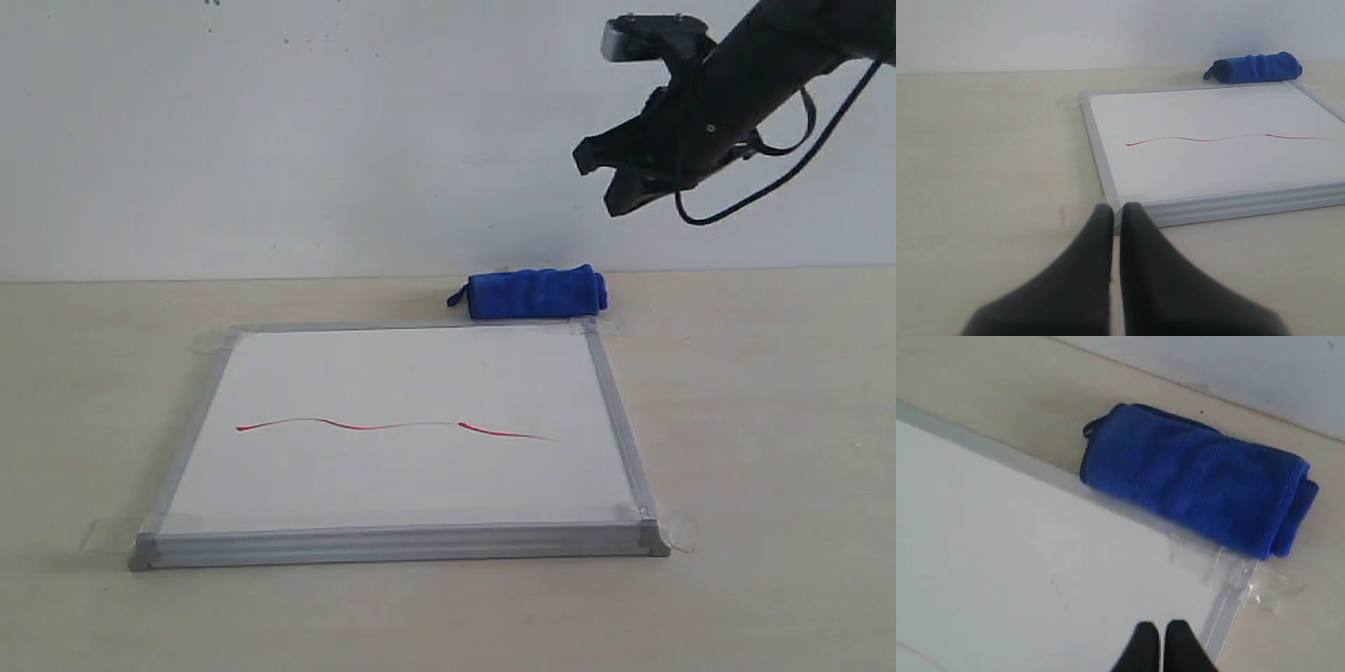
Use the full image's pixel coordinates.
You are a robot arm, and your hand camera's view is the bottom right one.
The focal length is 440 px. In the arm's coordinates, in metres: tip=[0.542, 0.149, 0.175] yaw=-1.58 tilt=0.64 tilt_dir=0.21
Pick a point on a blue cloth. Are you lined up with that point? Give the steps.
Blue cloth: pixel (1198, 479)
Spot straight below the gripper: (1200, 655)
Offset right in the picture ≈ 0.001 m
Offset up in the picture ≈ 0.108 m
Picture right, in the arm's axes = (cos(yaw), sin(yaw)) = (cos(-1.58), sin(-1.58)) = (-0.009, -1.000)
Picture up, in the arm's axes = (-sin(yaw), cos(yaw)) = (1.000, -0.009)
Move = offset right × picture right + offset up × picture up = 0.001 × (-0.009, -1.000) + 0.108 × (1.000, -0.009) = (0.108, -0.002) m
Target = tip + move = (0.542, 0.149) + (0.108, -0.002) = (0.650, 0.147) m
Length of the move = √(0.108² + (-0.002)²) = 0.108 m
Lined up (within 0.02 m)? 0.108 ≥ 0.02, so no
